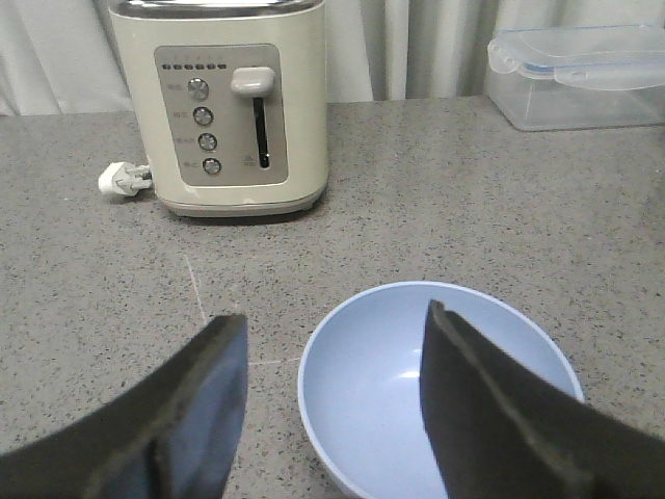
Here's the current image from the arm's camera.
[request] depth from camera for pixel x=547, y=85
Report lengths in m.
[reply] roughly 0.533 metres
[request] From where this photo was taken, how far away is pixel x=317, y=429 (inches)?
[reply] roughly 9.5 inches
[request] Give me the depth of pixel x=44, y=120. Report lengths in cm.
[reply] roughly 61.6 centimetres
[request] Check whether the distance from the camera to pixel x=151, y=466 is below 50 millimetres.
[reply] no
